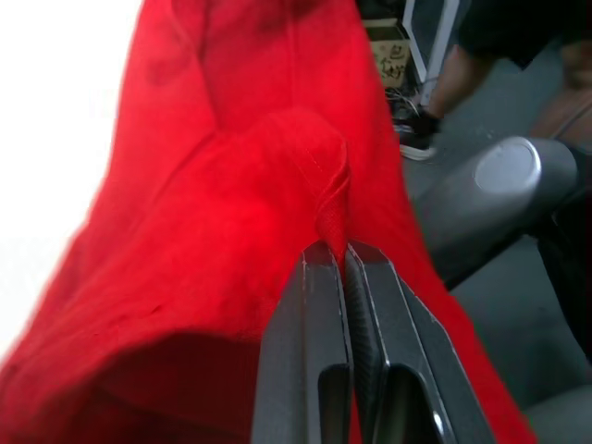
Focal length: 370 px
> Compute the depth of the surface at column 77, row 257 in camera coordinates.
roughly 15.6cm
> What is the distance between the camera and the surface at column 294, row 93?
roughly 21.5cm
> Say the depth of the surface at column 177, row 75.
roughly 22.2cm
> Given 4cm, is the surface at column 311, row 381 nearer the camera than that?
no
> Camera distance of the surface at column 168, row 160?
roughly 18.7cm
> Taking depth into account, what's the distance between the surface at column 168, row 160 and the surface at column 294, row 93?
roughly 8.3cm
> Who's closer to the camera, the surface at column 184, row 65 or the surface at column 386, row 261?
the surface at column 386, row 261
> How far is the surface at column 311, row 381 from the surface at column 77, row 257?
roughly 13.8cm
